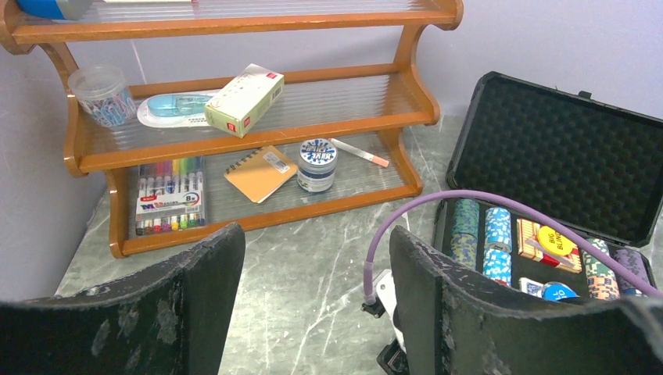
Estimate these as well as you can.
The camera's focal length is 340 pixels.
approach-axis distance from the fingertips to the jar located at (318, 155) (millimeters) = 295
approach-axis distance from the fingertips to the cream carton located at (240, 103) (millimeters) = 276
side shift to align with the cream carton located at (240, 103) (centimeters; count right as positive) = -11.2
